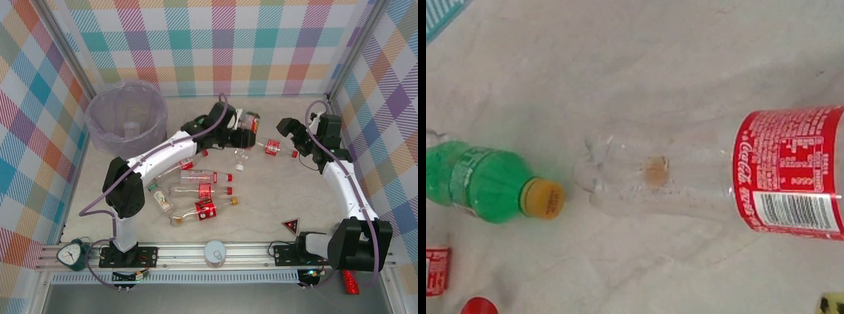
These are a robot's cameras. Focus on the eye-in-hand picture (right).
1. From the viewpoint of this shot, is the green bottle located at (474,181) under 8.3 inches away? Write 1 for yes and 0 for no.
0
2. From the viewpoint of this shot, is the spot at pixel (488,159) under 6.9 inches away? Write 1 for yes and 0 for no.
0
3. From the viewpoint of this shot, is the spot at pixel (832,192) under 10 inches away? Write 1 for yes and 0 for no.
1
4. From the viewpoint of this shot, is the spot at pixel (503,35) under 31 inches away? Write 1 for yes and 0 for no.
1
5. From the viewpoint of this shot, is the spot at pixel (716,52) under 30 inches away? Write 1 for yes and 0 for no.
1
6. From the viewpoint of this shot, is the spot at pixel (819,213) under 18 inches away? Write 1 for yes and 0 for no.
1
